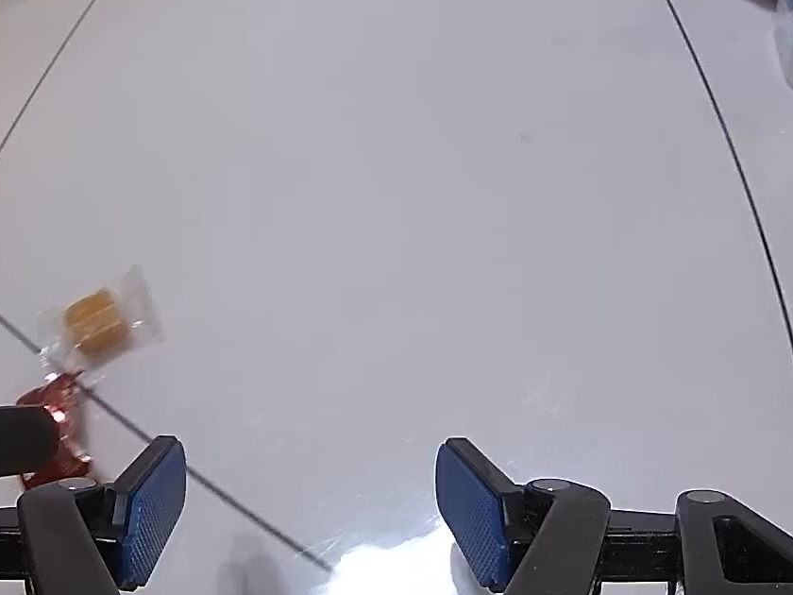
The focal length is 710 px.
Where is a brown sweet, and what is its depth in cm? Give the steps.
Pixel: (98, 327)
Edges: (82, 297), (110, 352)
Span in pixels = √((110 − 82)² + (352 − 297)²) = 62 px
True span ≈ 2.4 cm
Distance = focal length × true span ÷ span in pixels = 710 × 2.4 ÷ 62 = 27.5 cm
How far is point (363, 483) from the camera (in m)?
0.210
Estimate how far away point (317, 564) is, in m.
0.197
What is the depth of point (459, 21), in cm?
34.3
